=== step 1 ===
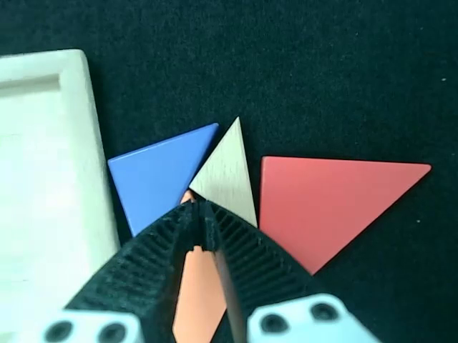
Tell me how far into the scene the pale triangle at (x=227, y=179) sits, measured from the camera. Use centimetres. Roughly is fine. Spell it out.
Thirteen centimetres.
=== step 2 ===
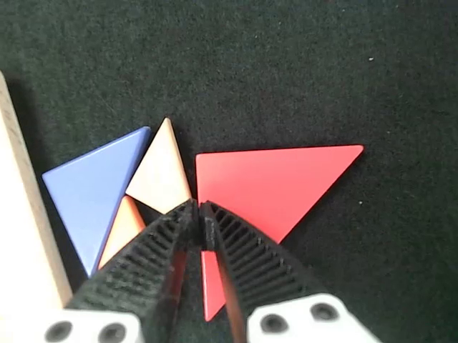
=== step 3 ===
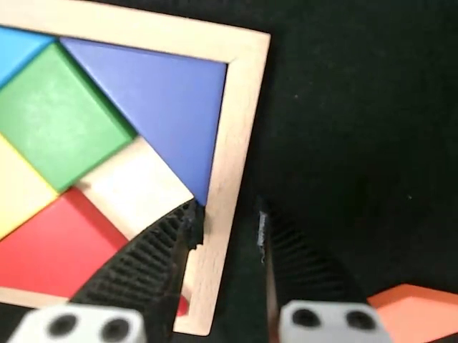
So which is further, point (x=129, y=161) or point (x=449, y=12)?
Point (x=129, y=161).
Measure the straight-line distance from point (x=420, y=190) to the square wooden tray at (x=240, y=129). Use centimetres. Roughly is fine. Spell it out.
Seven centimetres.
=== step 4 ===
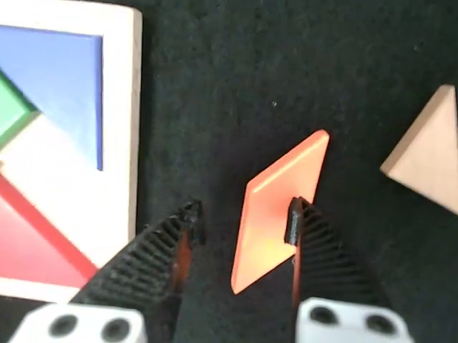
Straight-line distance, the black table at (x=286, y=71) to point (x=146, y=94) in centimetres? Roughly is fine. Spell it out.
Five centimetres.
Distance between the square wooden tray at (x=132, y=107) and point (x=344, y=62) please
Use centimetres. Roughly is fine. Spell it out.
Eight centimetres.
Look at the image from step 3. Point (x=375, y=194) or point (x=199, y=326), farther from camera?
Point (x=199, y=326).
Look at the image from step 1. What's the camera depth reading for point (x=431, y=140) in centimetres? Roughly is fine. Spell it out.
Fourteen centimetres.
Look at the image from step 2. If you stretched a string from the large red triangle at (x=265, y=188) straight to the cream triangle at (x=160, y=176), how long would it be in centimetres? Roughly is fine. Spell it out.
Four centimetres.
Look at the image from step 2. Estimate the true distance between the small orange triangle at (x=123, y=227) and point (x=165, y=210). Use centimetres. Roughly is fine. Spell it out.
Two centimetres.
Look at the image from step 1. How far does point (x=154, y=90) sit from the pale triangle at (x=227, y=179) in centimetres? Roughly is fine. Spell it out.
Five centimetres.
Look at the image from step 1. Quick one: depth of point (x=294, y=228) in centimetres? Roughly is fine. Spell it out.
Thirteen centimetres.
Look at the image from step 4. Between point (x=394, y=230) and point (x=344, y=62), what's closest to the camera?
Point (x=344, y=62).
